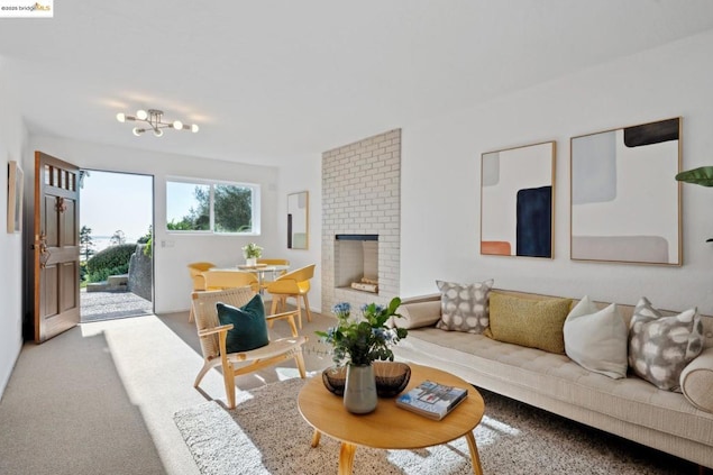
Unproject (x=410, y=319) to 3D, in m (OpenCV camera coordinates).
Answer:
(0.45, 0.69, 3.04)

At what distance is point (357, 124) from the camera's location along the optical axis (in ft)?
13.9

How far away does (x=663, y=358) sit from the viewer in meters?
1.92

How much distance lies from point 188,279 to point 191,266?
555mm

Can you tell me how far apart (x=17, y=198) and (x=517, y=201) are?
15.4 ft

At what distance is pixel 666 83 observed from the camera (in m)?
2.45

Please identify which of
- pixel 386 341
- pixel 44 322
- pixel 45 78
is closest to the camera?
pixel 386 341

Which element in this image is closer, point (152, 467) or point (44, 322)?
point (152, 467)

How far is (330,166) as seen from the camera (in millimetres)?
5479

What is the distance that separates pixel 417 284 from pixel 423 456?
2231mm

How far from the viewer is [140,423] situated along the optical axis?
2.37 m

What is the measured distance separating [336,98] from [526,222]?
207cm

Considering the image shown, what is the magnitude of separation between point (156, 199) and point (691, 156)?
6.22 metres

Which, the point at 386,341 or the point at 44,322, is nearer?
the point at 386,341

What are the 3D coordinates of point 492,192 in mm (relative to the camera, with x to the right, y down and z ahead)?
(1276, -421, 3397)

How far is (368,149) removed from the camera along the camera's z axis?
4.80 m

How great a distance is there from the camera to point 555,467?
1909 millimetres

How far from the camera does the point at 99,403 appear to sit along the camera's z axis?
2.66m

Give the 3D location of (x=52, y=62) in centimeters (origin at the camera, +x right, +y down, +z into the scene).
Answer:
(-228, -131, 272)

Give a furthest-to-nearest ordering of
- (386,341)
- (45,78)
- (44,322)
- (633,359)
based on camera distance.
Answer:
(44,322) > (45,78) > (633,359) > (386,341)

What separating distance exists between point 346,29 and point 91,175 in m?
5.31

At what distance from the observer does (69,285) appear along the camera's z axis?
4704 millimetres

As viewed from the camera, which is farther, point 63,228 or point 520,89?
point 63,228
